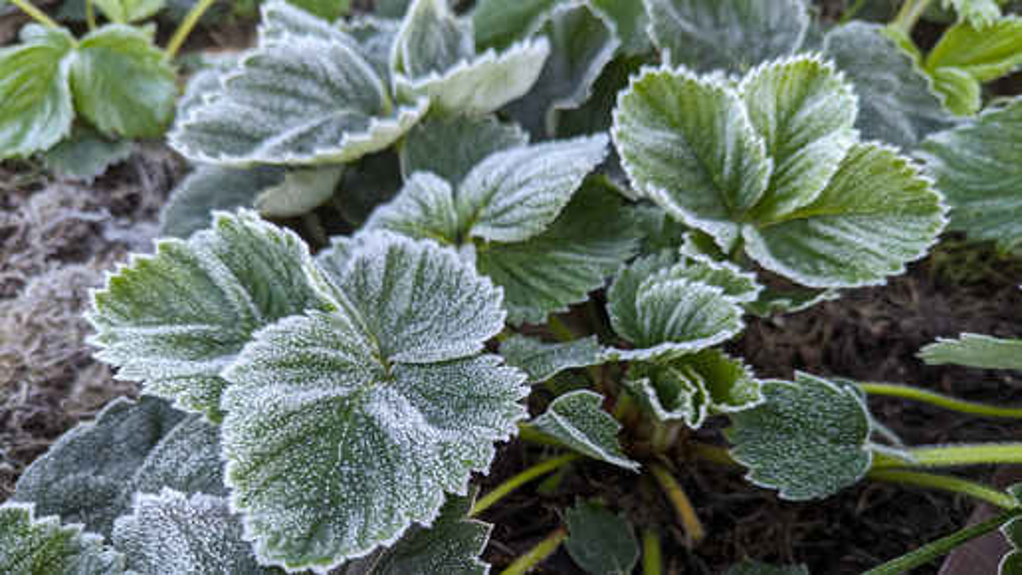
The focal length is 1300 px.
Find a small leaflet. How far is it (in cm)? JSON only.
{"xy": [123, 462], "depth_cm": 32.4}
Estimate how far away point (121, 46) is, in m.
0.430
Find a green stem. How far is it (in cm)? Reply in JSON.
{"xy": [945, 486], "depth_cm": 32.6}
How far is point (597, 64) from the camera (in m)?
0.382
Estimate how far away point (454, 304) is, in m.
0.301
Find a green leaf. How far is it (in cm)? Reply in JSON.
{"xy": [367, 407], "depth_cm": 28.8}
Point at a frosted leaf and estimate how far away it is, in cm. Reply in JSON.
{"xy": [294, 110], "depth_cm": 36.9}
